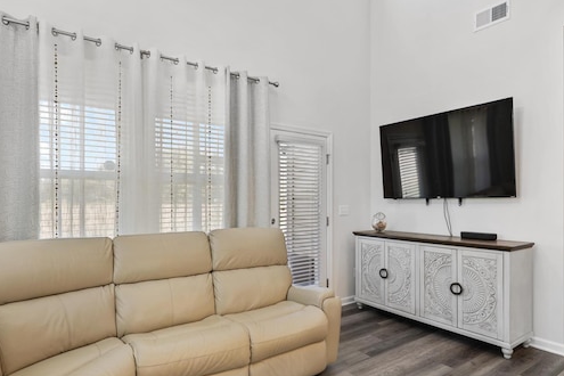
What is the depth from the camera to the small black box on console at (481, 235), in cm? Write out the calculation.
Edge pixels: (460, 235), (497, 237)
True size parallel to the image plane ~ 34.7 cm
Apparent size = sqrt((497 - 460)**2 + (237 - 235)**2) = 37 px
Focal length ~ 360 px
Distance from the camera = focal length * true size / apparent size = 360 * 34.7 / 37 = 337.6 cm
